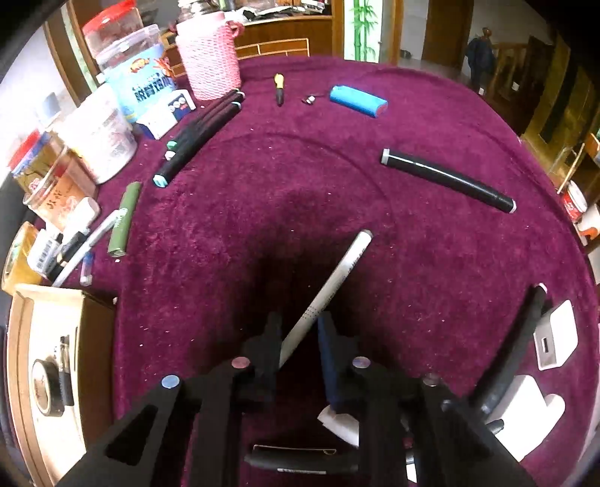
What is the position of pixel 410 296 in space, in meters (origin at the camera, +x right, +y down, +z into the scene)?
(0.070, 0.023, 0.129)

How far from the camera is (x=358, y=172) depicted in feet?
0.580

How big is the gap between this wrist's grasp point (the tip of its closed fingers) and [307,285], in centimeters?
2.2

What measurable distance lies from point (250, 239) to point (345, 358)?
101 mm

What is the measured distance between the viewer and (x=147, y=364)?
11.6cm

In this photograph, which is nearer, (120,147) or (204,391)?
(204,391)

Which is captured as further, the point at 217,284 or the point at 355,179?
the point at 355,179

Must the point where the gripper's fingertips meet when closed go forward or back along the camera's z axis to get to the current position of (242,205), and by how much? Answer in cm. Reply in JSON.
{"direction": "forward", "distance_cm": 3.8}

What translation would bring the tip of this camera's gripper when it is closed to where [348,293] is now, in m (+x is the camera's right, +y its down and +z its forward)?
(0.030, -0.016, 0.004)

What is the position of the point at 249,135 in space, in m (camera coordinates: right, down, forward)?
(-0.049, -0.127, 0.212)

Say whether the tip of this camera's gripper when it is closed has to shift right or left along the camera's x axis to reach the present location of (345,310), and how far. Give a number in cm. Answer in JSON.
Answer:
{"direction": "right", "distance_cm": 2.7}

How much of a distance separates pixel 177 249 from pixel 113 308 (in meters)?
0.072

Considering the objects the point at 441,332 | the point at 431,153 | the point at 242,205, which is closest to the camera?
the point at 441,332

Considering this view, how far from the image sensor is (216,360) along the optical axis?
0.118 m

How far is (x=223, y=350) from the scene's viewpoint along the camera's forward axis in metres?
0.121

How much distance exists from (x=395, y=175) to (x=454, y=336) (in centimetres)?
13.5

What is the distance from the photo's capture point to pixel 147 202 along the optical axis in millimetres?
179

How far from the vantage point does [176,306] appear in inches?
5.28

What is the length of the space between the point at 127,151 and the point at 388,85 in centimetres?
39.1

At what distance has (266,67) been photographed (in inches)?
12.40

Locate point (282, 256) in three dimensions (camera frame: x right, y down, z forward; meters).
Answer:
(-0.009, -0.001, 0.146)

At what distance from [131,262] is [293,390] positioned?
0.155 meters

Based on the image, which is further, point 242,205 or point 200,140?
point 200,140

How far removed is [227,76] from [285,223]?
10.26 inches

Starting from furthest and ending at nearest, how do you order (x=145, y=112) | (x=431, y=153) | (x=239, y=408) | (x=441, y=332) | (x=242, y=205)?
(x=145, y=112), (x=431, y=153), (x=242, y=205), (x=441, y=332), (x=239, y=408)

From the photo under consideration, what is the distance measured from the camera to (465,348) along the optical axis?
10.9 centimetres

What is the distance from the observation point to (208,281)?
0.141 m
